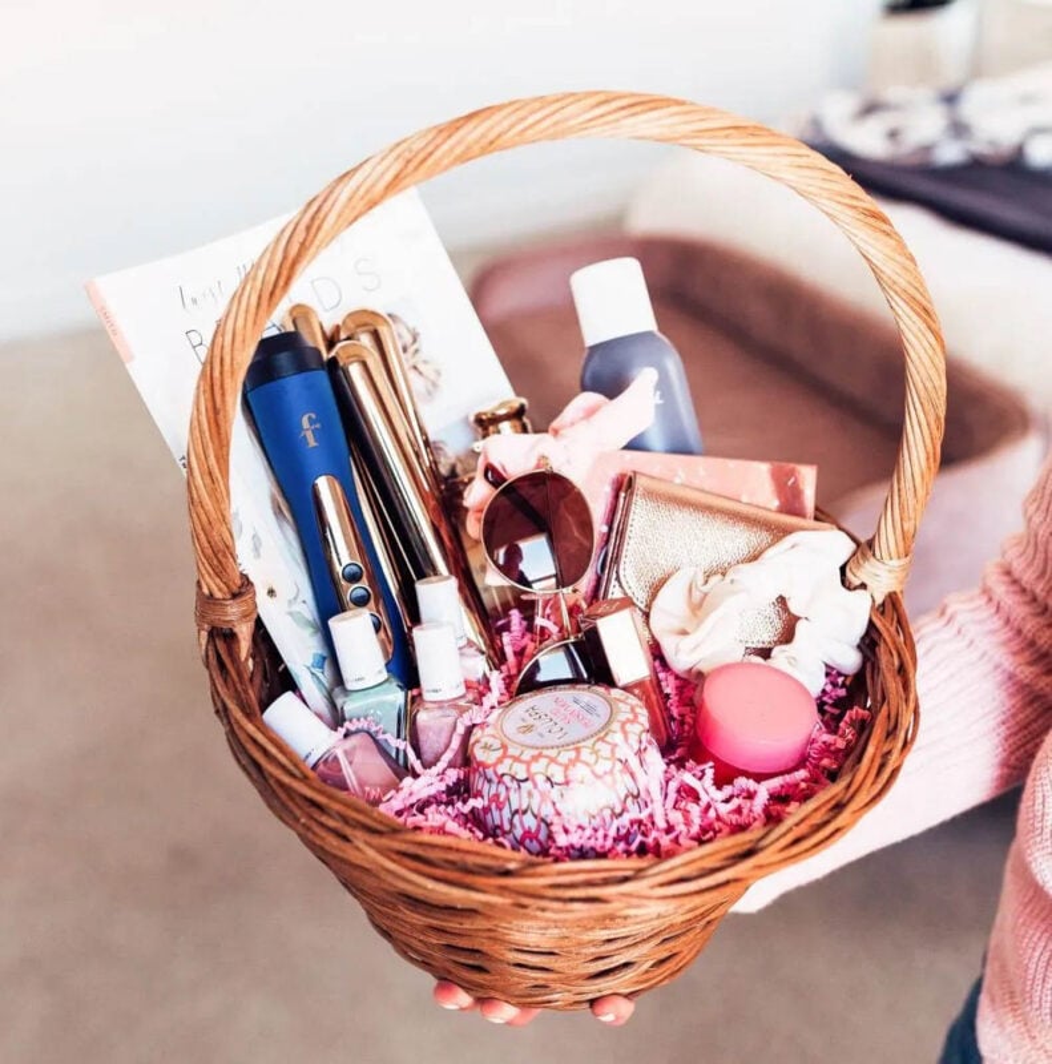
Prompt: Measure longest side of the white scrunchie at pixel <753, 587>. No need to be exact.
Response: 11 centimetres

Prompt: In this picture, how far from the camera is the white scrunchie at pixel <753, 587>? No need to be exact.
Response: 75 centimetres

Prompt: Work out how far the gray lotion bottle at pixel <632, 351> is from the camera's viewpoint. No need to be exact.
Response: 79 centimetres

